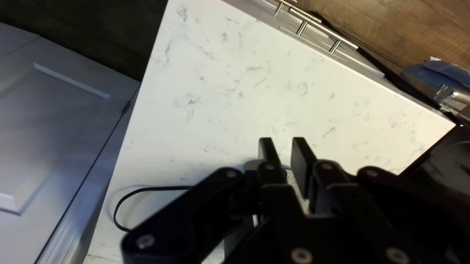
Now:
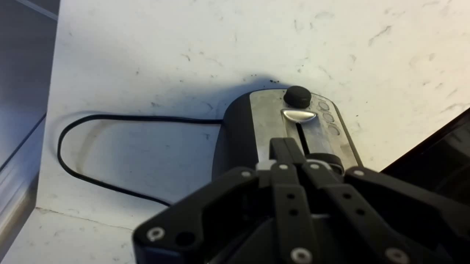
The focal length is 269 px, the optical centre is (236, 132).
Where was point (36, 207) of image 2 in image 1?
[87, 254]
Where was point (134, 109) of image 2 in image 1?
[169, 182]
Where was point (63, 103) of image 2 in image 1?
[120, 181]
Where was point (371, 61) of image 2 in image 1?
[326, 146]
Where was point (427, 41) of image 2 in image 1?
[361, 134]
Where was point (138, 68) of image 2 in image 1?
[173, 158]
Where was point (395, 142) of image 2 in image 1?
hidden
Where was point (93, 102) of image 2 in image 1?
[141, 179]
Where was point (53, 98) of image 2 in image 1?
[114, 178]
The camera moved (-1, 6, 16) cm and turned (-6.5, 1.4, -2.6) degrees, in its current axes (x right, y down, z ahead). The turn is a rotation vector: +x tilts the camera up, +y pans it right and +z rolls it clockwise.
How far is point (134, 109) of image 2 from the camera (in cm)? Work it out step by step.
Match in image 1: (169, 182)
Lens distortion: small
With the camera's turn undone = (169, 182) rotated by (6.5, -1.4, 2.6) degrees = (161, 148)
Disparity in y = 148 - 109 = 39 px
Pixels from centre = 148 - 132 = 16 px
Depth = (focal length * move down - pixels from centre * move ahead) / disparity = (269 * 6 - 16 * 16) / 39 = (1614 - 256) / 39 = 1358 / 39 = 34.8 cm
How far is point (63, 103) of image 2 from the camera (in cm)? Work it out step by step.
Match in image 1: (120, 181)
Lens distortion: small
With the camera's turn undone = (120, 181) rotated by (6.5, -1.4, 2.6) degrees = (112, 145)
Disparity in x = 112 - 63 = 49 px
Pixels from centre = 112 - 236 = -124 px
Depth = (focal length * move right - pixels from centre * move ahead) / disparity = (269 * (-1) - (-124) * 16) / 49 = (-269 - (-1984)) / 49 = 1715 / 49 = 35.0 cm
